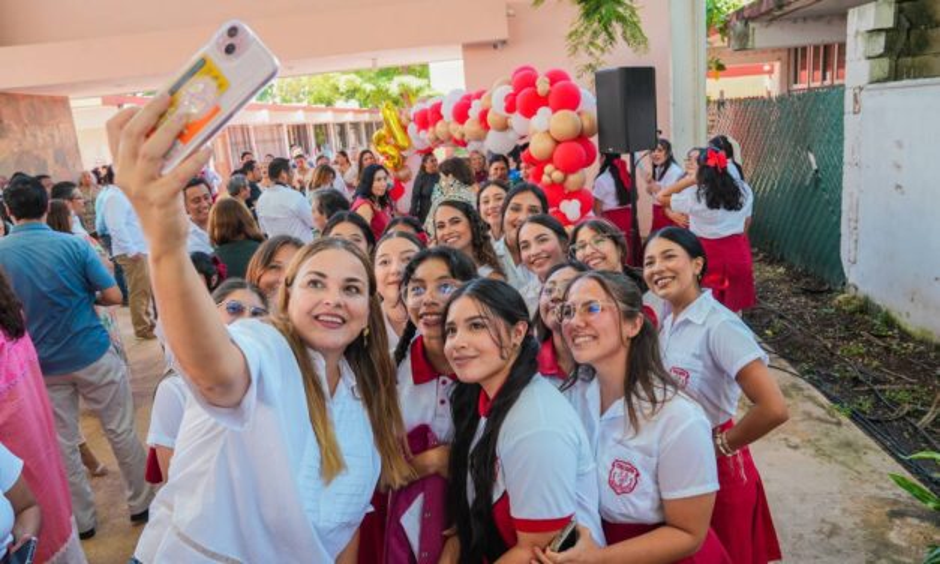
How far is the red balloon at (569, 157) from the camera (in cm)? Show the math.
Edges: (552, 157), (587, 157)
Actual span ~ 26.4 cm
Apparent span = 587 - 552 = 35 px
Focal length ~ 680 px
Distance = focal length * actual span / apparent span = 680 * 26.4 / 35 = 512.9 cm
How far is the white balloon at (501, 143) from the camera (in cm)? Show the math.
Edges: (484, 142), (518, 142)
Actual span ~ 30.8 cm
Apparent span = 518 - 484 = 34 px
Distance = focal length * actual span / apparent span = 680 * 30.8 / 34 = 616.0 cm
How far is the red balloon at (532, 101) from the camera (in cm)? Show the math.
Edges: (520, 115), (546, 95)
Actual span ~ 25.1 cm
Apparent span = sqrt((546 - 520)**2 + (115 - 95)**2) = 33 px
Distance = focal length * actual span / apparent span = 680 * 25.1 / 33 = 517.2 cm
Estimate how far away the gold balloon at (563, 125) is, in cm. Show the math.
Edges: (548, 127), (582, 126)
Actual span ~ 25.3 cm
Apparent span = sqrt((582 - 548)**2 + (127 - 126)**2) = 34 px
Distance = focal length * actual span / apparent span = 680 * 25.3 / 34 = 506.0 cm
